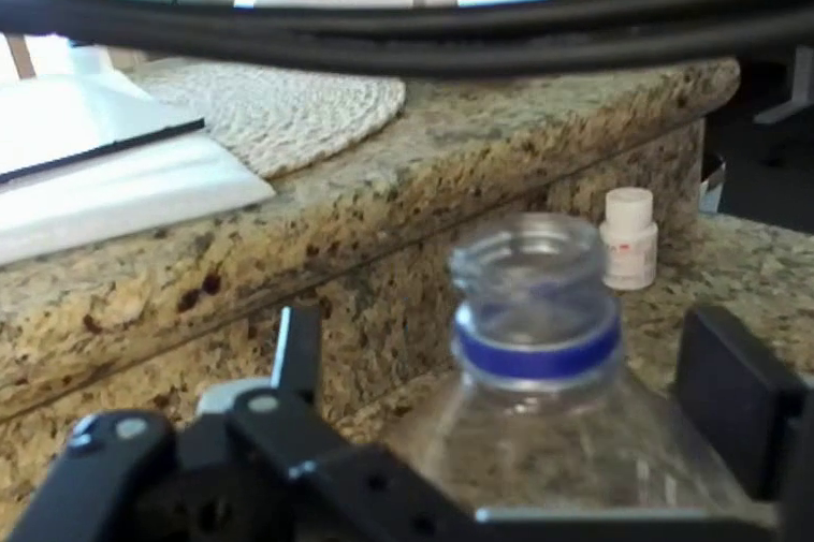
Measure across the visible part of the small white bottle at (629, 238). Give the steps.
True size ≈ 6.4 cm
Opposite edges: (629, 187), (629, 291)
Size in the image = 291 − 187 = 104 px
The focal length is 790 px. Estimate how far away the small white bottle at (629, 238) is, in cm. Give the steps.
Distance from the camera = focal length × true size / size in the image = 790 × 6.4 / 104 = 48.6 cm
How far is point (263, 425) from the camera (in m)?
0.114
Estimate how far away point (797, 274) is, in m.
0.484
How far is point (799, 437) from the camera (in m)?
0.105
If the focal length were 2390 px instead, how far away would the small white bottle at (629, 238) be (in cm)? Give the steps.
Distance from the camera = focal length × true size / size in the image = 2390 × 6.4 / 104 = 147.1 cm
